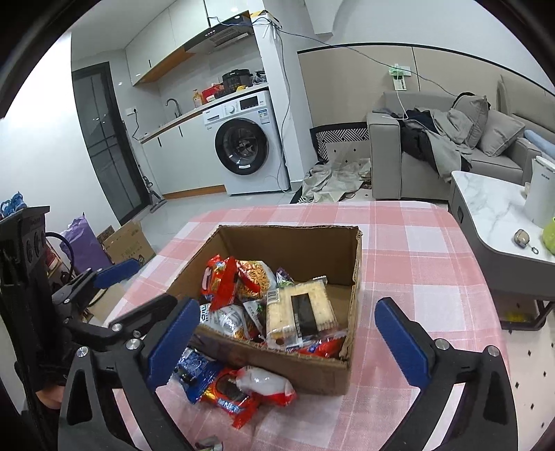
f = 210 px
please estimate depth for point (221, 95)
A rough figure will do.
1540mm
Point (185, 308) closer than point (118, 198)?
Yes
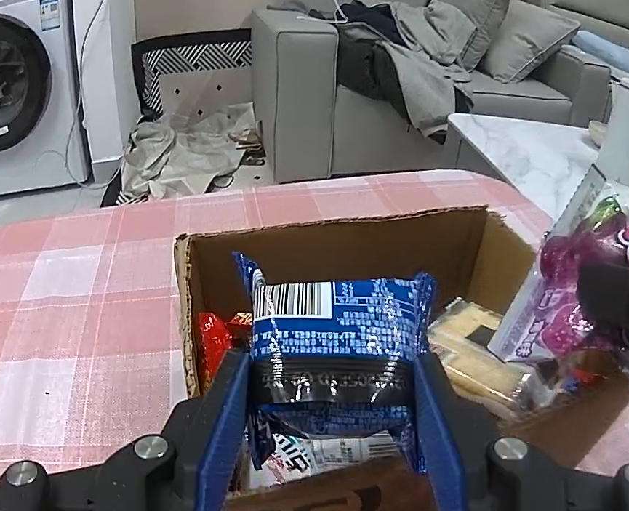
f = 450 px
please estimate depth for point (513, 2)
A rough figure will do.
1639mm
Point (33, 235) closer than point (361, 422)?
No
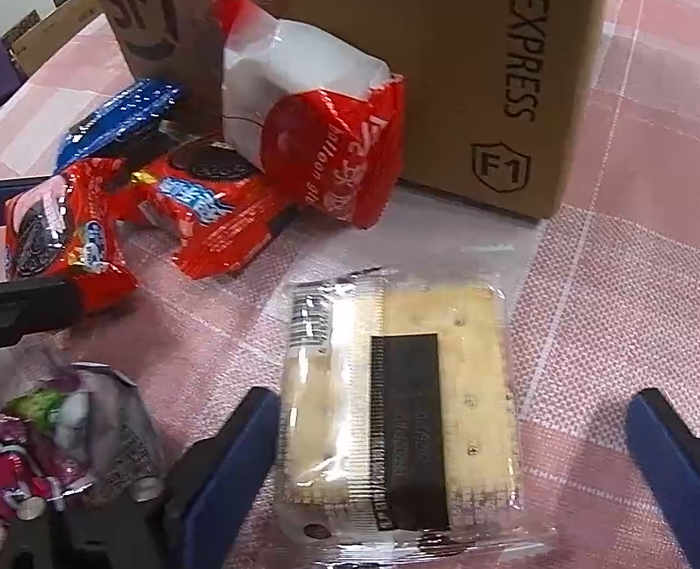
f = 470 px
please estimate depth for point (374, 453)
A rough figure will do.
92mm
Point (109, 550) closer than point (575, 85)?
Yes
